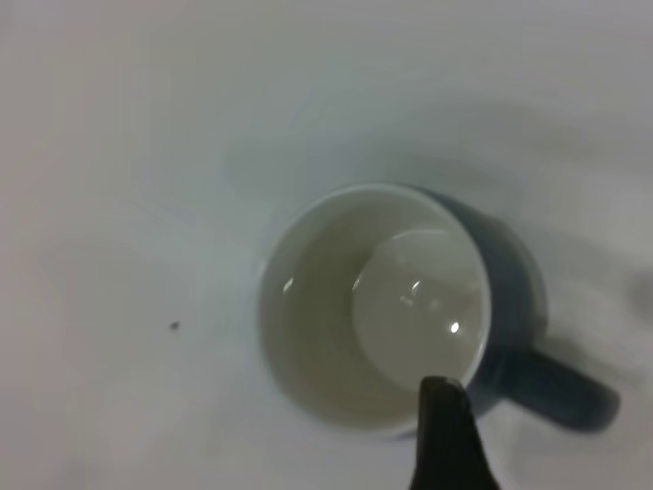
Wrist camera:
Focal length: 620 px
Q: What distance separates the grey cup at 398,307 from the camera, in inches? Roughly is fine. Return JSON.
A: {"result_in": 10}
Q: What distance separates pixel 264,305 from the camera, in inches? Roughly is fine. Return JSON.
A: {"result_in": 8}
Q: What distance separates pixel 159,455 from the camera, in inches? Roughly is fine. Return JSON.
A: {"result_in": 12}
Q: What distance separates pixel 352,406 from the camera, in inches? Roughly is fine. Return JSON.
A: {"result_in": 9}
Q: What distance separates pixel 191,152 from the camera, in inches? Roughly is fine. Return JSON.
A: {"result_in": 13}
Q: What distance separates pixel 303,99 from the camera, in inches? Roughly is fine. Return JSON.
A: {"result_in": 12}
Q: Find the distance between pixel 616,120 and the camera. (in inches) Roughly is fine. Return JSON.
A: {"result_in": 9}
